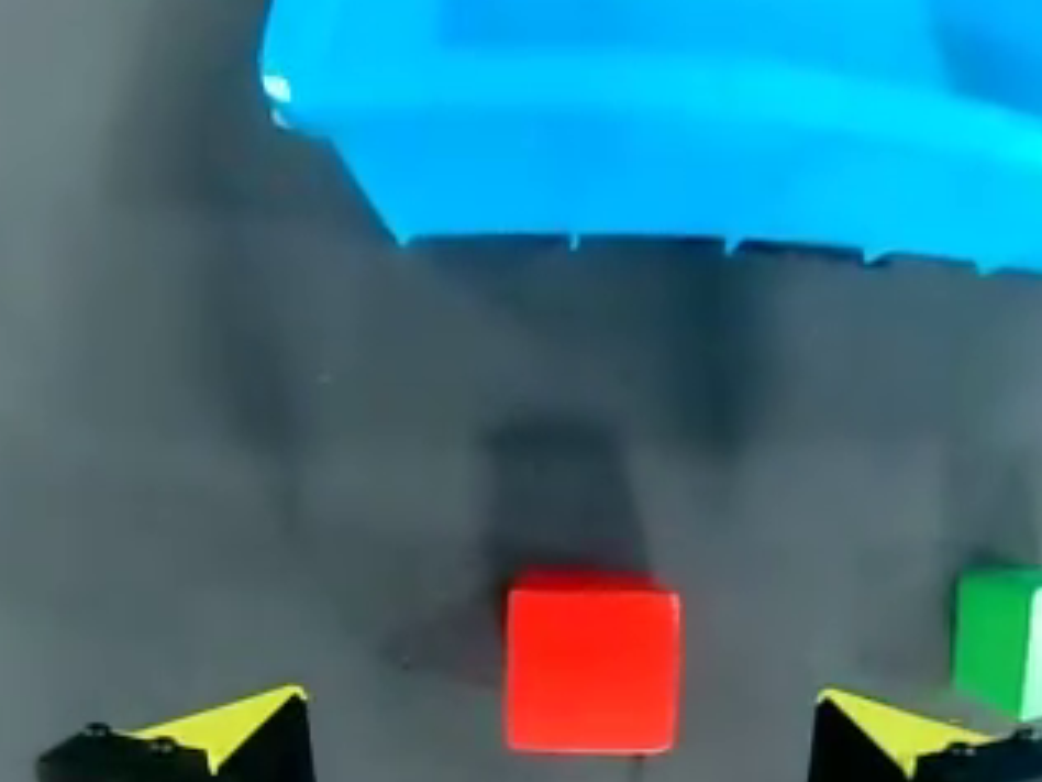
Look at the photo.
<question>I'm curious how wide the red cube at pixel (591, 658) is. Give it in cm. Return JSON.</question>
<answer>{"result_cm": 2.9}</answer>
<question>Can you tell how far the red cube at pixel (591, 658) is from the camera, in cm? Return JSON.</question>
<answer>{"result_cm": 11.3}</answer>
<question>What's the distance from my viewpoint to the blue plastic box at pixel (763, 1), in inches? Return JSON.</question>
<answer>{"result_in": 5.8}</answer>
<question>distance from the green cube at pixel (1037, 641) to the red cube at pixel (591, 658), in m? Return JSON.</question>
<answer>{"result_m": 0.094}</answer>
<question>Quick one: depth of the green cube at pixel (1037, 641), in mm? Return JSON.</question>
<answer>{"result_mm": 115}</answer>
